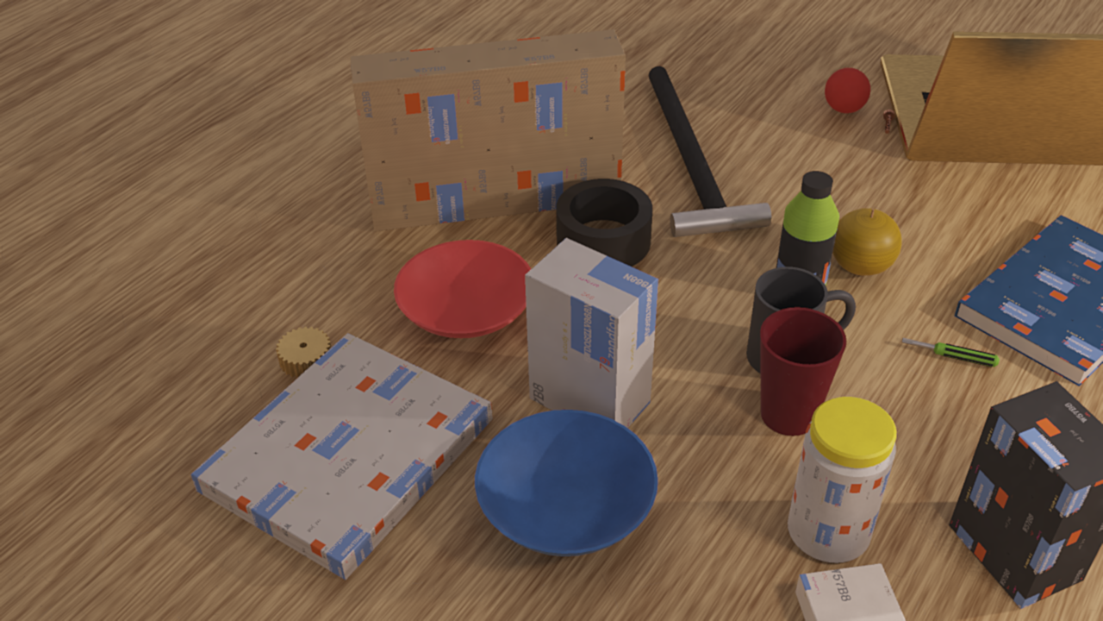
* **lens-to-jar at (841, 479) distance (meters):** 0.92
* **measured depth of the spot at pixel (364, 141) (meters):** 1.25
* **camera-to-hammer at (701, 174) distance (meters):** 1.36
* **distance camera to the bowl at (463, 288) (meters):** 1.26
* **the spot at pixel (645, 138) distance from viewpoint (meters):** 1.46
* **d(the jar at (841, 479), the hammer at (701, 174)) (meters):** 0.53
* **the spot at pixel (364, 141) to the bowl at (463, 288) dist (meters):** 0.19
